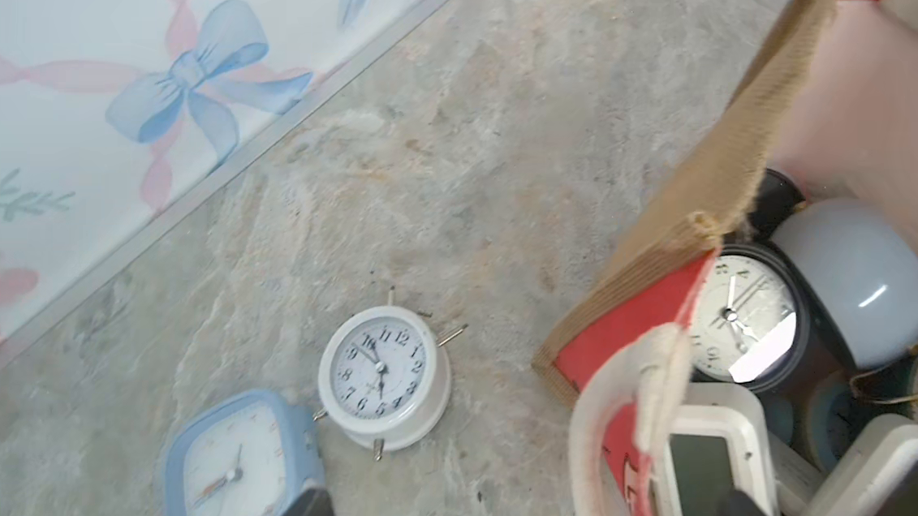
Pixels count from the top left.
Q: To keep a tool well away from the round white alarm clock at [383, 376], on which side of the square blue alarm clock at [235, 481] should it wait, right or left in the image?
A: left
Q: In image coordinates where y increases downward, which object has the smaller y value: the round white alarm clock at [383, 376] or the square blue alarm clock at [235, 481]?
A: the round white alarm clock
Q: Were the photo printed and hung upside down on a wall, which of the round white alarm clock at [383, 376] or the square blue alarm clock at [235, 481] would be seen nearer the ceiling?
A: the square blue alarm clock
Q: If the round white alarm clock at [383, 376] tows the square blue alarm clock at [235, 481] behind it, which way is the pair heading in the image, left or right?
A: right
